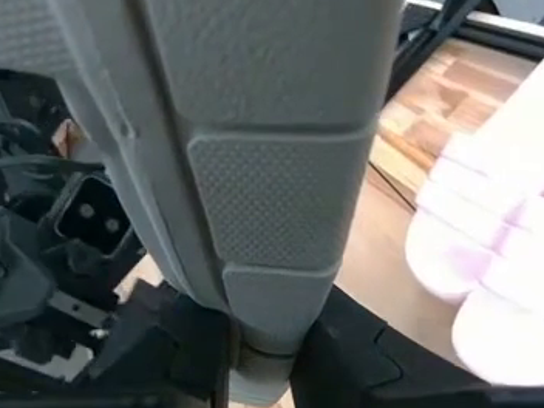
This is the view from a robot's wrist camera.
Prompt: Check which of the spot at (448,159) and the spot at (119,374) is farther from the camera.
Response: spot at (448,159)

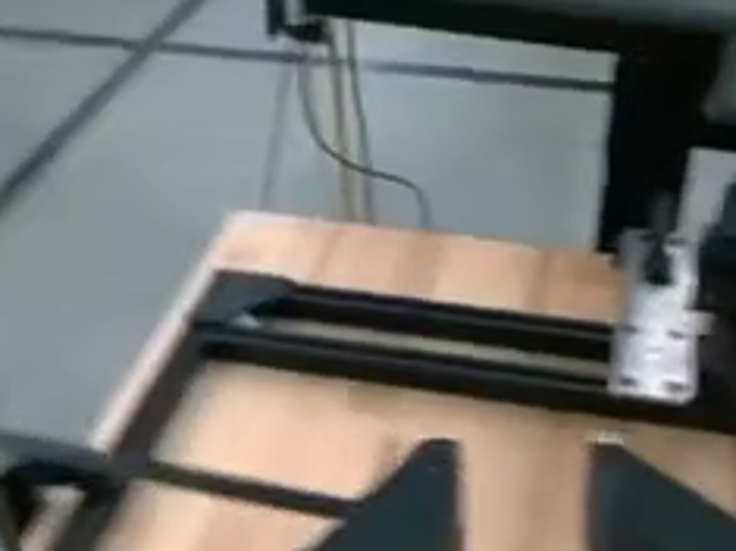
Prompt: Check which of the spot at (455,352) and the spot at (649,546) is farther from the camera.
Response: spot at (455,352)

